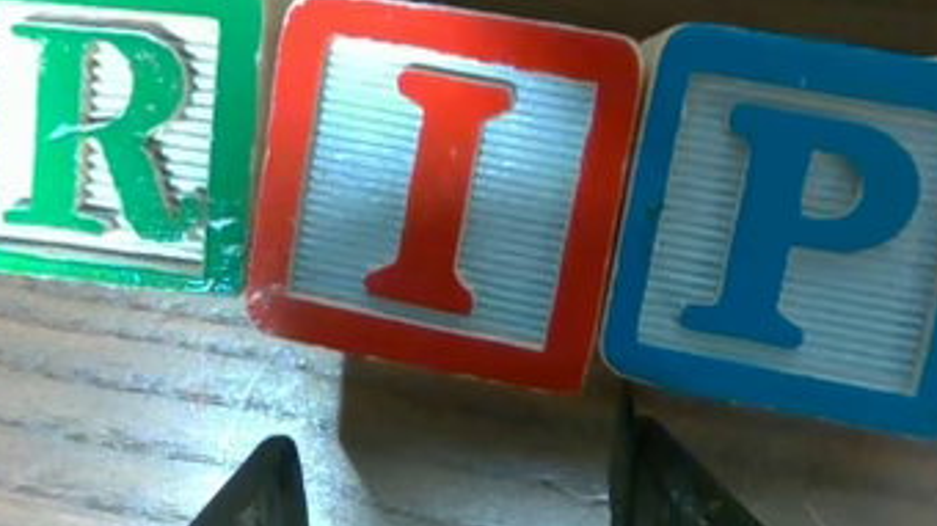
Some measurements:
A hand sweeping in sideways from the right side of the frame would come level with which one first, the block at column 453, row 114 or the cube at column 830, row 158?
the cube
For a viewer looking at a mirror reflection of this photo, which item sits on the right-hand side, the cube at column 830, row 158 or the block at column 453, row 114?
the block
